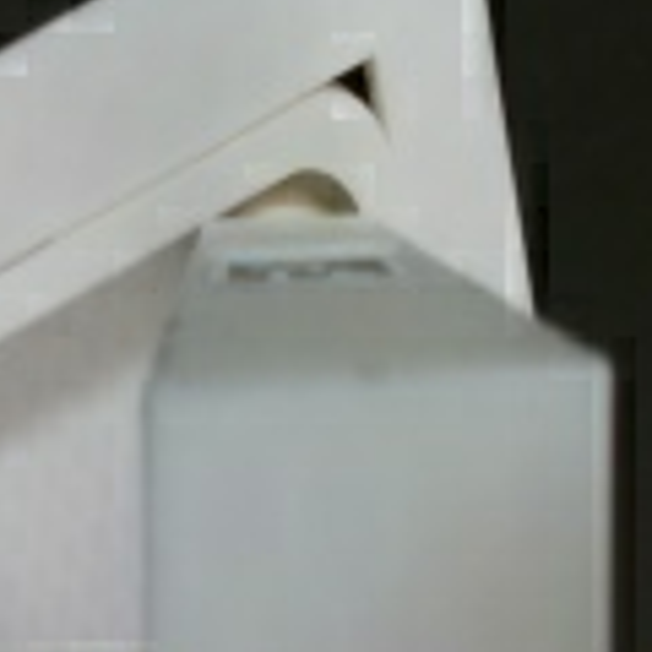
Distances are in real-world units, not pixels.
how far apart the point at [100, 317] and the point at [149, 225] Answer: 34 mm
the point at [578, 258] further from lens than the point at [306, 62]
True or false? Answer: True
The point at [475, 51] is it farther from camera than the point at [116, 437]? True or false? Answer: False
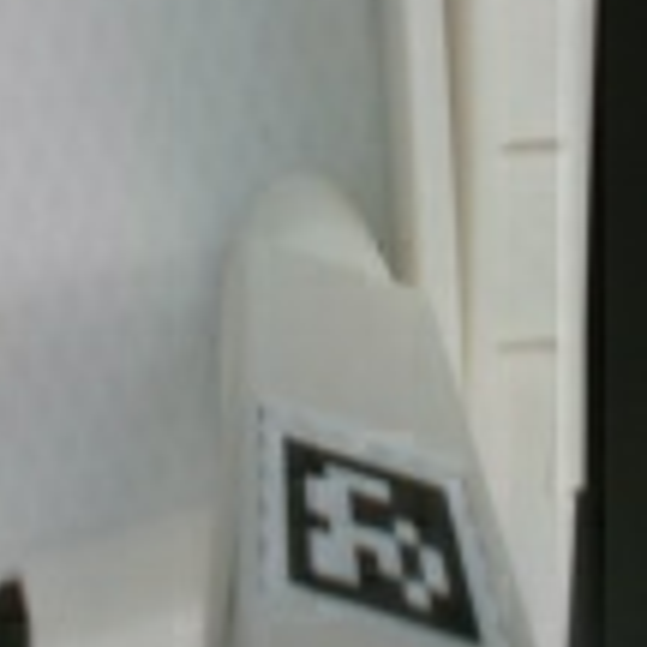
how far apart the point at [44, 344] and the point at [392, 20] Answer: 74 mm
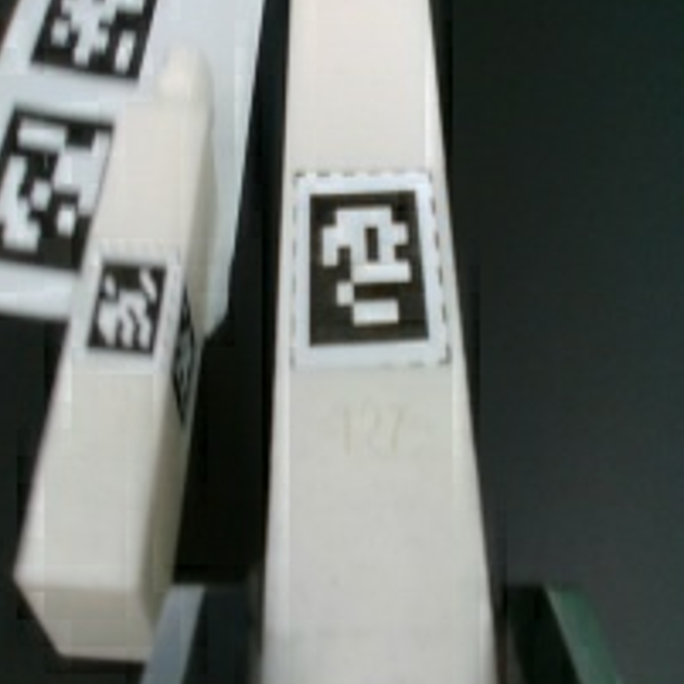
how far apart the point at [137, 621] and the point at [195, 117] Answer: 96 mm
